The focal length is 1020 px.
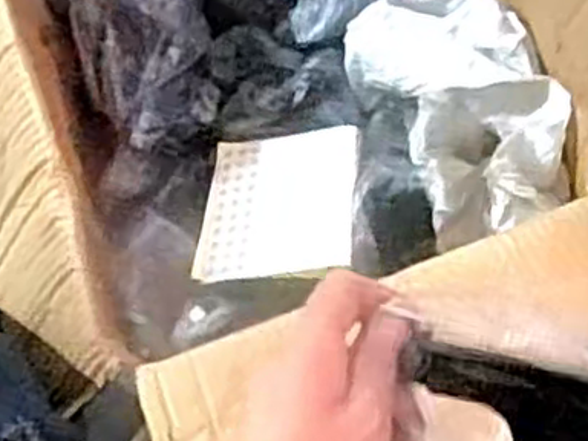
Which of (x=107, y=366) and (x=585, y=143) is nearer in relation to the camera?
(x=107, y=366)

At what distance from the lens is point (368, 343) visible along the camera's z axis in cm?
43.9

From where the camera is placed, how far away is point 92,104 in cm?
86.7

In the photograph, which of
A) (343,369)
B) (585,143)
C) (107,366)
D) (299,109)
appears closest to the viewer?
(343,369)

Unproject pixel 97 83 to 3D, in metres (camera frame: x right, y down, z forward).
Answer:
(-0.162, -0.113, 0.861)

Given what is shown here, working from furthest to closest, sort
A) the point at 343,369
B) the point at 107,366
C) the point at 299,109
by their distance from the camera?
the point at 299,109
the point at 107,366
the point at 343,369

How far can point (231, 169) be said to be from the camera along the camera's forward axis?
803 millimetres

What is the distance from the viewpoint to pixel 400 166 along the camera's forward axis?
753 mm

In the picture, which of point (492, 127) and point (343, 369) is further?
point (492, 127)

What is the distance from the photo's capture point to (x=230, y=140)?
0.833 meters

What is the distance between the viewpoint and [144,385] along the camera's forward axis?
0.633m

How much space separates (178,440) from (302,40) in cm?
39.6

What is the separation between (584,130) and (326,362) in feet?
1.279

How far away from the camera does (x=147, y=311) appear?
759 millimetres

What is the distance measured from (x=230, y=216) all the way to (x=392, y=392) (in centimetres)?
36.7

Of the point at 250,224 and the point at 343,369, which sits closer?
the point at 343,369

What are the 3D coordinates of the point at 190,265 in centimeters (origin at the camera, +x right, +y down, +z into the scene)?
(-7.5, 3.3, 75.5)

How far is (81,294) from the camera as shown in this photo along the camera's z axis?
672mm

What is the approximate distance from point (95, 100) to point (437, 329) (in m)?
0.492

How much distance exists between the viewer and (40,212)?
0.709 m

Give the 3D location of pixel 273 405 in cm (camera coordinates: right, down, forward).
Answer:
(-0.8, 7.5, 41.6)

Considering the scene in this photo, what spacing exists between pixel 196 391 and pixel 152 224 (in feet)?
0.586

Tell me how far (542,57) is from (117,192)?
0.354 m
